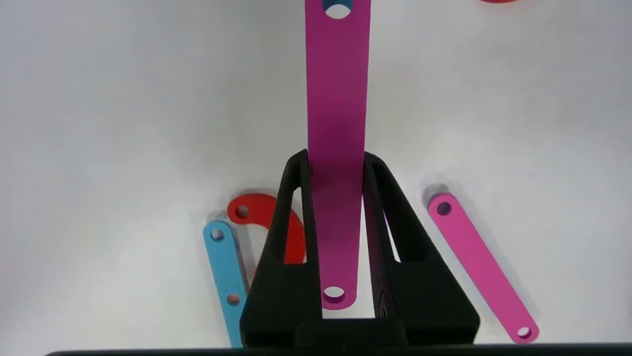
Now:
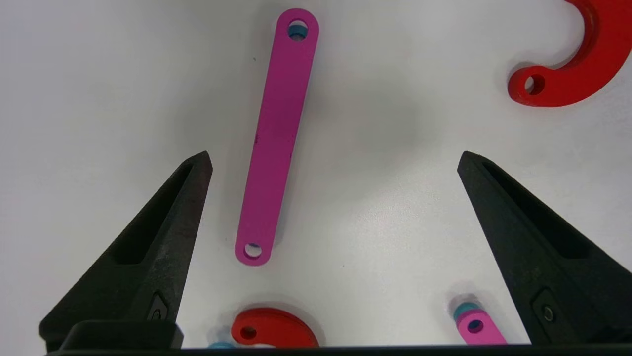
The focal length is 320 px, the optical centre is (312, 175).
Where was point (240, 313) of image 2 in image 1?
[234, 199]
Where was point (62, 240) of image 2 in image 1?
[85, 128]
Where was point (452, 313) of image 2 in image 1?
[424, 202]
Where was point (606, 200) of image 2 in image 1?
[565, 93]
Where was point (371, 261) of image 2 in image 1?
hidden
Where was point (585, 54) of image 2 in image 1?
out of view
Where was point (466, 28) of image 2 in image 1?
out of view
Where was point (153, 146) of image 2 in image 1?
[162, 42]
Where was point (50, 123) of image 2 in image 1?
[78, 21]
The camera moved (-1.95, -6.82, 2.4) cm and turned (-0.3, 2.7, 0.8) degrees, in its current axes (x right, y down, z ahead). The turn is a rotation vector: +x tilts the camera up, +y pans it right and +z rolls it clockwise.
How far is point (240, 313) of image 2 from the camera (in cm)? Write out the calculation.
In image 1: (234, 199)
Lens distortion: small
With the camera's turn undone = (234, 199) rotated by (0.3, -2.7, -0.8) degrees = (218, 199)
Parallax in y = 199 - 313 = -114 px
Pixels from centre = 199 - 175 = 24 px
Depth = (focal length * move down - pixels from centre * move ahead) / parallax = (320 * (-6.82) - 24 * 2.4) / (-114) = (-2182.4 - 57.6) / (-114) = -2240 / (-114) = 19.6 cm
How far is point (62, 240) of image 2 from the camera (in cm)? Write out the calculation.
In image 1: (85, 128)
Lens distortion: small
With the camera's turn undone = (85, 128) rotated by (0.3, -2.7, -0.8) degrees = (61, 128)
Parallax in y = 128 - 240 = -112 px
Pixels from centre = 128 - 175 = -47 px
Depth = (focal length * move down - pixels from centre * move ahead) / parallax = (320 * (-6.82) - (-47) * 2.4) / (-112) = (-2182.4 - (-112.8)) / (-112) = -2069.6 / (-112) = 18.5 cm
